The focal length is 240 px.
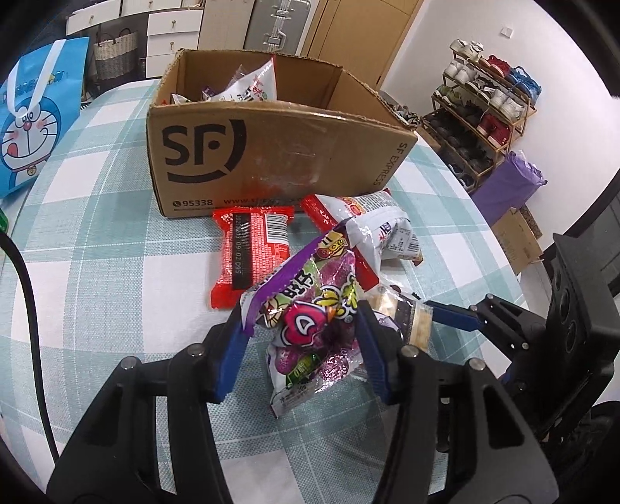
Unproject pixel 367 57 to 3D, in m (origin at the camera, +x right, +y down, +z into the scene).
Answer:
(0.692, -1.997, 1.927)

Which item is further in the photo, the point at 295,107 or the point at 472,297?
the point at 472,297

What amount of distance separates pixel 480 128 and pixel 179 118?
5.876ft

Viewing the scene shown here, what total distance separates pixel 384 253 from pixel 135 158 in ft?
0.96

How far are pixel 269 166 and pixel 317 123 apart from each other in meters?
0.05

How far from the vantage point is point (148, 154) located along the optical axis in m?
0.13

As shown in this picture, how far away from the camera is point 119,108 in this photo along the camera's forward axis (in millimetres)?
268

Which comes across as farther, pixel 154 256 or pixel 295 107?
pixel 154 256

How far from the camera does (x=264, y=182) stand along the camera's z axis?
187 millimetres

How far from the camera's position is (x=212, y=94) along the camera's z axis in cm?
21.7

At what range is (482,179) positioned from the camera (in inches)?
50.67

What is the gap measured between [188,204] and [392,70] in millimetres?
3013

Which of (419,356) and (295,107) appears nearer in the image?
(419,356)

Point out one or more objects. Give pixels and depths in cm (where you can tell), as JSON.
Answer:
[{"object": "shoe rack", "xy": [481, 116], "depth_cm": 116.8}, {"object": "cardboard SF box", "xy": [271, 155], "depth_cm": 16.4}, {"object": "purple candy bag", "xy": [310, 306], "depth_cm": 10.6}, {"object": "blue cartoon bag", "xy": [35, 120]}, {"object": "red packet", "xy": [252, 252], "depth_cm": 16.7}]

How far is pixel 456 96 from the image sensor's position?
129.1 cm

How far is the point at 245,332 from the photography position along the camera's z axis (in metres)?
0.10

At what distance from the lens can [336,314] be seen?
11.1 centimetres

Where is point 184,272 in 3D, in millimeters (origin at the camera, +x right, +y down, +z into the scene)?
(-94, 23, 172)
